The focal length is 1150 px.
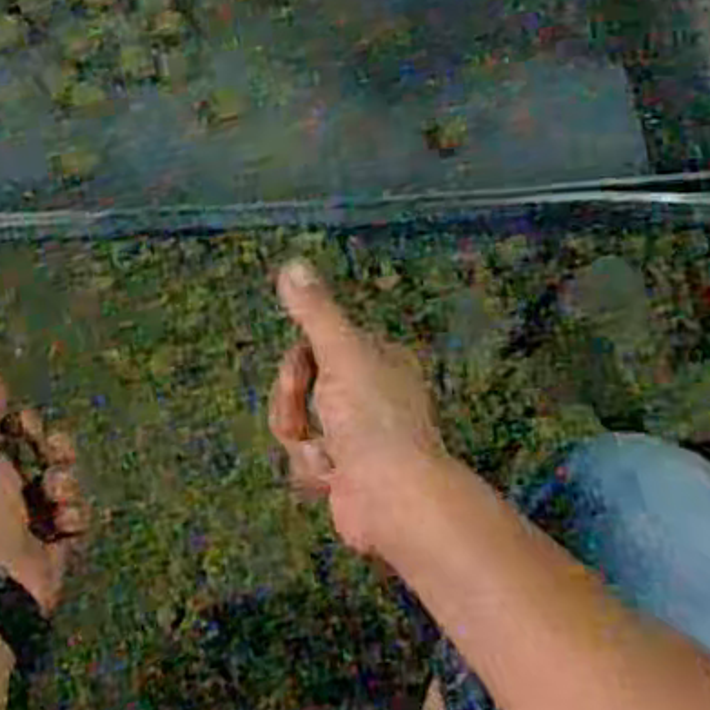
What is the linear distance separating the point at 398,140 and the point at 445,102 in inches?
2.07

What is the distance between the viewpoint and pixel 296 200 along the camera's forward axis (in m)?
0.929

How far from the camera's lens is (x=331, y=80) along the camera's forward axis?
0.974 meters

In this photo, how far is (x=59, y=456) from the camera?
808 mm

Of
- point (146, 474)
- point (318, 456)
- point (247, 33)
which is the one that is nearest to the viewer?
point (318, 456)

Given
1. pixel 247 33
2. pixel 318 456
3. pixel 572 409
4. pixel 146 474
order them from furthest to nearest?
pixel 247 33 > pixel 572 409 > pixel 146 474 > pixel 318 456

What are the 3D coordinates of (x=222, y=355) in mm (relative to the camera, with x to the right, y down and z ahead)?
(-101, 0, 869)

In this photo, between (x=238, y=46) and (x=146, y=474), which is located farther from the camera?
(x=238, y=46)

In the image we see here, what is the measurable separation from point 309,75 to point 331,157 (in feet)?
0.277

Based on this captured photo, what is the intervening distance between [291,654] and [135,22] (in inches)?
21.72

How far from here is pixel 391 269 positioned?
921 millimetres

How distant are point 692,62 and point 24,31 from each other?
571 mm

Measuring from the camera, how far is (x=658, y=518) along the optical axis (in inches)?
21.00

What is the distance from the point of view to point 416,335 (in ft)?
2.944

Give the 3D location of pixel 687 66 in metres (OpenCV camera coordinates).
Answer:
(0.273, -0.239, 0.962)

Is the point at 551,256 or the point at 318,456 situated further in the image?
the point at 551,256

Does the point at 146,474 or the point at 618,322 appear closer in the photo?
the point at 146,474

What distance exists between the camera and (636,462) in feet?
1.776

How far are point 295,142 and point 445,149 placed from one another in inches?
4.96

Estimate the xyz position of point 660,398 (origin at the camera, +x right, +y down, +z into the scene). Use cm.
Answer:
(22.9, 3.2, 89.9)

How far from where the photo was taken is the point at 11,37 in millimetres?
976

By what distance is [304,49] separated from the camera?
985 millimetres

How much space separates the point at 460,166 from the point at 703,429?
0.919ft
